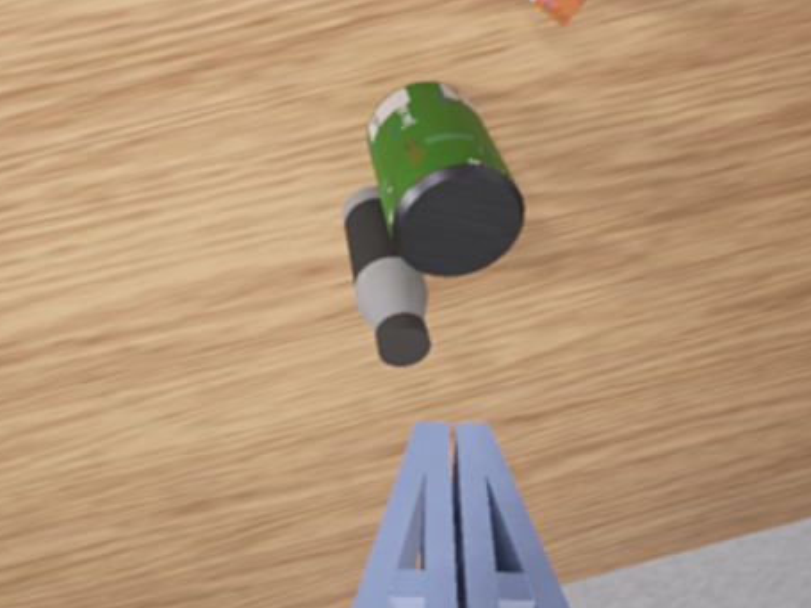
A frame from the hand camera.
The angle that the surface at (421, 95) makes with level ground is 90°.
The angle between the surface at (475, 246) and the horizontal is 0°.
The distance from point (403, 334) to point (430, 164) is 92 mm.
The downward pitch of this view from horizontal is 47°.
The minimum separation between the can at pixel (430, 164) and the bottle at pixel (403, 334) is 10 mm.
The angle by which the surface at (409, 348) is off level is 0°.
